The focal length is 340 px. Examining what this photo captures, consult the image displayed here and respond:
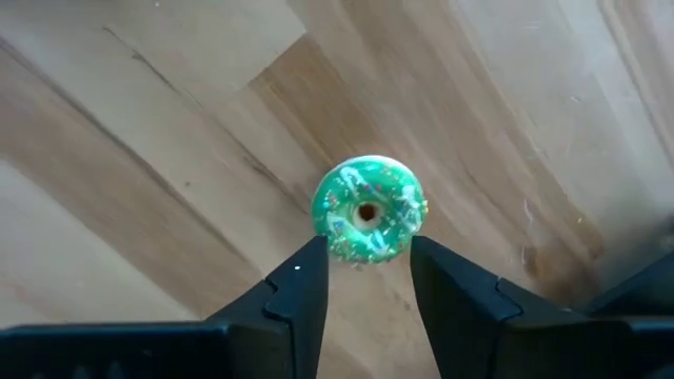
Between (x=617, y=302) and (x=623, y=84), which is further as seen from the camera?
(x=617, y=302)

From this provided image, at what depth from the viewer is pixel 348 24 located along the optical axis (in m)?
0.137

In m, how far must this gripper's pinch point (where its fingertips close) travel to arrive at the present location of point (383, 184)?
0.036

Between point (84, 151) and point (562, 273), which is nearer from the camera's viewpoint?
point (84, 151)

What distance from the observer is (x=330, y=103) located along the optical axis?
147mm

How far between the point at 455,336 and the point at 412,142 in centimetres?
9.9

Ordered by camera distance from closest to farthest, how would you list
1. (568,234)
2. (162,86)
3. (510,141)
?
(162,86) → (510,141) → (568,234)

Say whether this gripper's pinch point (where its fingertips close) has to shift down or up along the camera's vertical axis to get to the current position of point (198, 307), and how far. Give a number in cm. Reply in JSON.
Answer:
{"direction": "down", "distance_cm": 4.3}

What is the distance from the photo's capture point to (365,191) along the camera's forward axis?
0.455 ft

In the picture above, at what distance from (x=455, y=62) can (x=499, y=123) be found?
3.6 centimetres

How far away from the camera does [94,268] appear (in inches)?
6.44

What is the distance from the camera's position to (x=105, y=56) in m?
0.134

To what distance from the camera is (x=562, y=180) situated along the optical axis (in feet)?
0.557

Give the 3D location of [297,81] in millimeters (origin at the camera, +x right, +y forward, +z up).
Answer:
(-19, 143, 46)

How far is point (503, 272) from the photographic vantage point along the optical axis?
0.186 m

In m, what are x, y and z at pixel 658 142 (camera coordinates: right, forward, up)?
(0.157, 0.167, 0.024)

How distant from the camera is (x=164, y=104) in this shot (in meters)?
0.142

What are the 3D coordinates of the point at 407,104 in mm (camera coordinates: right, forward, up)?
(28, 151, 38)

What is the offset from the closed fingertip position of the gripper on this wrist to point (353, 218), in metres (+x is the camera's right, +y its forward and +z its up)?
(-0.006, 0.034, 0.007)

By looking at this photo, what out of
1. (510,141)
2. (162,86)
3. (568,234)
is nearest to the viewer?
(162,86)

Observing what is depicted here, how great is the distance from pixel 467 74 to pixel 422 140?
0.034 m

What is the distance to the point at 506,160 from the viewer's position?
0.164 meters

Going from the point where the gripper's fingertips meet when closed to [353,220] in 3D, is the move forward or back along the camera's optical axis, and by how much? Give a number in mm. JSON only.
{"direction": "forward", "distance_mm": 34}

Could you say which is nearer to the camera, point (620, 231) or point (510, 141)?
point (510, 141)

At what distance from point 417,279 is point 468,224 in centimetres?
8.7

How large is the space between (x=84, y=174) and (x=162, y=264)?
0.053 meters

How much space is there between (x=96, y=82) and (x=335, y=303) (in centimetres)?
14.9
